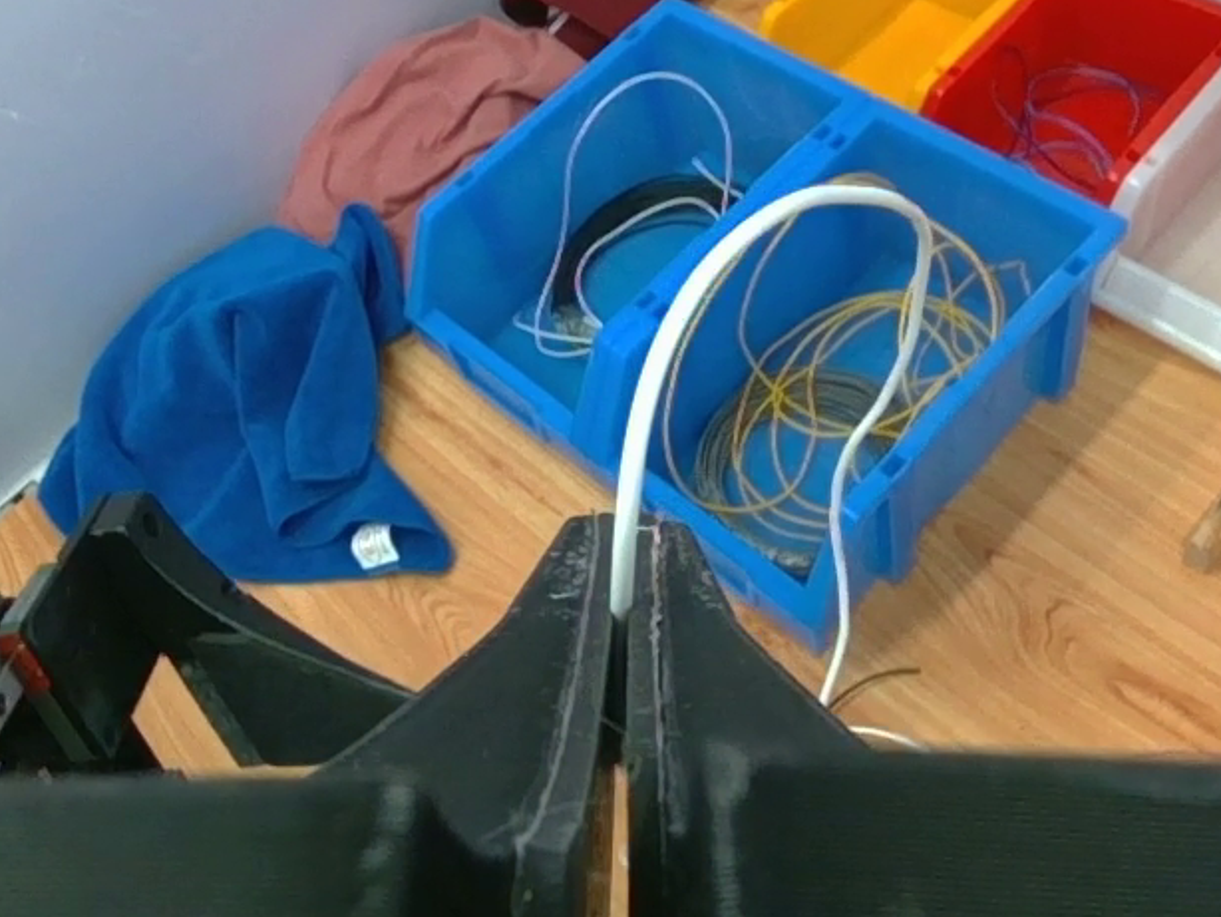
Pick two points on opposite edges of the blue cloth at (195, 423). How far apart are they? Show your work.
Real size ≈ 20.1 cm
Opposite edges: (57, 448), (378, 391)
Size in pixels = √((378 − 57)² + (448 − 391)²) = 326 px
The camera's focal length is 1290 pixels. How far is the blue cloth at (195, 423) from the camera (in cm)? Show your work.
Depth = focal length × real size / size in pixels = 1290 × 20.1 / 326 = 79.5 cm
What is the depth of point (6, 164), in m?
0.740
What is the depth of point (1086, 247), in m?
0.600
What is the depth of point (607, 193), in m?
0.795
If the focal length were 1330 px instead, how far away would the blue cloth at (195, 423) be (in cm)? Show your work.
Depth = focal length × real size / size in pixels = 1330 × 20.1 / 326 = 82.0 cm
